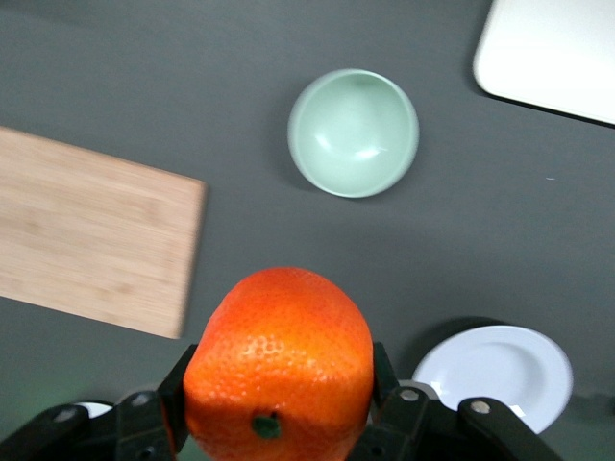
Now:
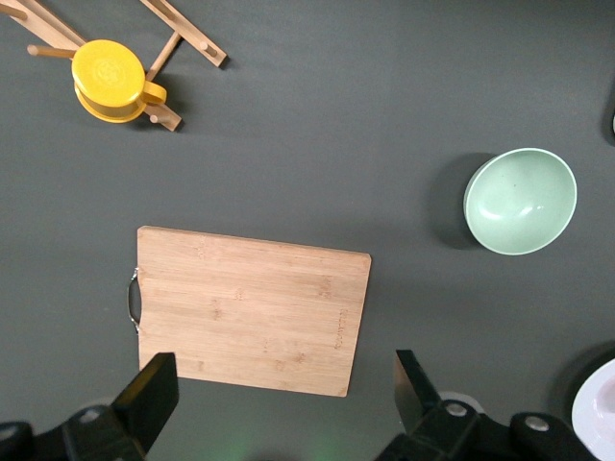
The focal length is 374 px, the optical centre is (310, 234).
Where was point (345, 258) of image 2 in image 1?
[172, 181]
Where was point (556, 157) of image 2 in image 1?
[393, 87]
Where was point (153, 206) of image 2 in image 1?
out of view
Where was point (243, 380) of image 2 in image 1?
[64, 307]
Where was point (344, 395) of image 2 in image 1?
[177, 337]
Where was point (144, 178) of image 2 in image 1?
out of view
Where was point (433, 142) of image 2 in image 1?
[276, 60]
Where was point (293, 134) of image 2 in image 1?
[119, 29]
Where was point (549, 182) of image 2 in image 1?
[393, 120]
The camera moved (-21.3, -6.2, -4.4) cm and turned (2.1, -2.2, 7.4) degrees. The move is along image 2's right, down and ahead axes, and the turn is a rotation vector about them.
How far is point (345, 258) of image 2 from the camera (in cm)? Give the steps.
In image 1: (172, 181)
Lens distortion: small
With the camera's turn undone = (172, 181) rotated by (-2.1, 2.2, -7.4) degrees = (184, 212)
Parallax in x = 184 - 345 = -161 px
Pixels from centre = 184 - 310 = -126 px
Depth = (focal length · move right - pixels from centre · move ahead) / parallax = (374 · (-21.3) - (-126) · (-4.4)) / (-161) = (-7966.2 - 554.4) / (-161) = -8520.6 / (-161) = 52.9 cm
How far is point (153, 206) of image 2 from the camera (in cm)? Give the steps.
In image 1: out of view, so can't triangulate
Estimated depth ≈ 52.3 cm
